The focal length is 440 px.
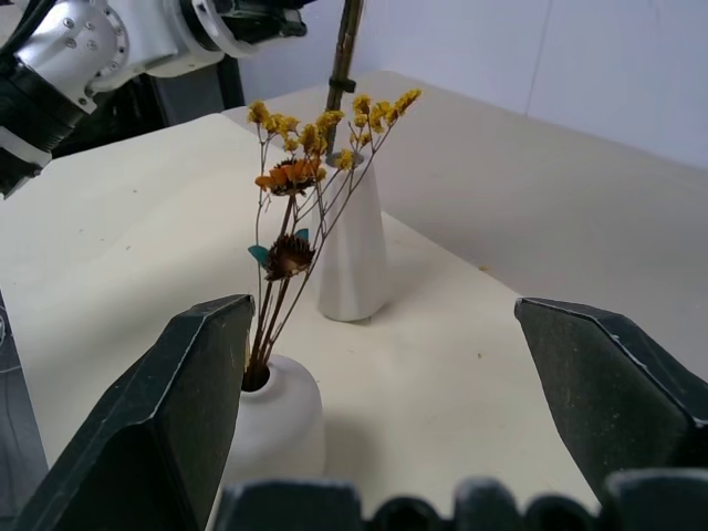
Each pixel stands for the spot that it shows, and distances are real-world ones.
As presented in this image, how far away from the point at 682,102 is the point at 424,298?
1.603ft

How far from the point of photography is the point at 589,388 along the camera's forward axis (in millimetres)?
76

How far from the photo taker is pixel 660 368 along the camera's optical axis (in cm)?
6.4

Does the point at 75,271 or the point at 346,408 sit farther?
the point at 75,271

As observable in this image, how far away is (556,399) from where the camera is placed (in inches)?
3.44

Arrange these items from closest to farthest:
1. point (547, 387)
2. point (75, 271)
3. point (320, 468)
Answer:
1. point (547, 387)
2. point (320, 468)
3. point (75, 271)

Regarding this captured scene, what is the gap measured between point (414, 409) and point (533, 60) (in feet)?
2.143

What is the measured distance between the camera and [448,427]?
0.311 m

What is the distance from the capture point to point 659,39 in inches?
22.81

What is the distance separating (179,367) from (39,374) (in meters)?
0.378

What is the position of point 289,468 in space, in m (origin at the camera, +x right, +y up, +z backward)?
(-0.033, -0.110, -0.235)

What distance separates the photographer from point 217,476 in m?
0.077

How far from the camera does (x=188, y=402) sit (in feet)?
0.216

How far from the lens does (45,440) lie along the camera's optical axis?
30.8 centimetres

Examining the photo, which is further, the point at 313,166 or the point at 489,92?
the point at 489,92

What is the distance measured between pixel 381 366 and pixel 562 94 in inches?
23.63

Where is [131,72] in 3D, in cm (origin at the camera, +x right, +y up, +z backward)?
(-14.8, 13.0, -29.0)

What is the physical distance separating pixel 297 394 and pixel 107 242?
1.233ft

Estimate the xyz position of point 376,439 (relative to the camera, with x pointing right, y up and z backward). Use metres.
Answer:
(0.018, -0.122, -0.304)

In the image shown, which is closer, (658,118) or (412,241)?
(412,241)

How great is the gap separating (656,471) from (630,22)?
0.734 m

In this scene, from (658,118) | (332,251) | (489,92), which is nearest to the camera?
(332,251)

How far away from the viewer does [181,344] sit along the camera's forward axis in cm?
6.9
